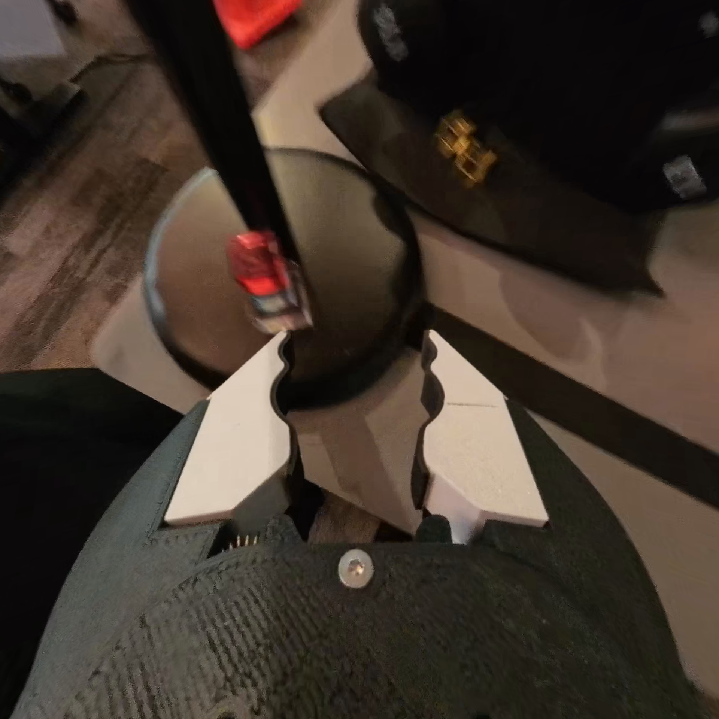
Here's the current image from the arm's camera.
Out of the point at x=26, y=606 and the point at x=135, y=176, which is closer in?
the point at x=26, y=606
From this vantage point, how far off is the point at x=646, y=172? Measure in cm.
around 23.0 cm
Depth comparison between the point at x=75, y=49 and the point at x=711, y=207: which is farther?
the point at x=75, y=49
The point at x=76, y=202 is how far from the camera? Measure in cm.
around 102.3 cm
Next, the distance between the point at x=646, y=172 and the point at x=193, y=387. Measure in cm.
around 40.2 cm
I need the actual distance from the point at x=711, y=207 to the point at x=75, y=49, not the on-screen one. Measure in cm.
around 193.2 cm
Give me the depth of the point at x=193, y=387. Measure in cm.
around 26.2 cm
